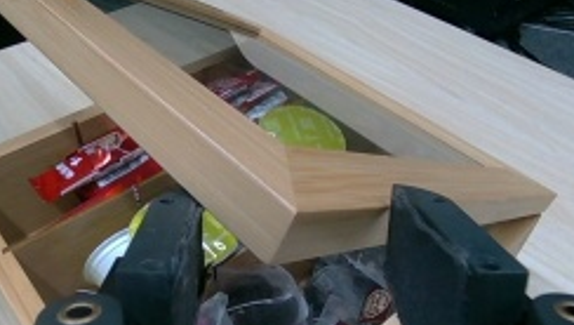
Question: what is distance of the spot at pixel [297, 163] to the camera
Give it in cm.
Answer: about 9.9 cm

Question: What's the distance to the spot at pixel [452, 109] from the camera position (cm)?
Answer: about 46.6 cm

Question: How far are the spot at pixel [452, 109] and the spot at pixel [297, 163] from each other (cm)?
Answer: about 39.7 cm

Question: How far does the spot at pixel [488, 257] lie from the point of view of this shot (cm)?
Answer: about 7.1 cm

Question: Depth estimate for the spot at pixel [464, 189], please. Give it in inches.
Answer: about 6.9 in

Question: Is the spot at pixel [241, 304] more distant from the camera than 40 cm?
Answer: no

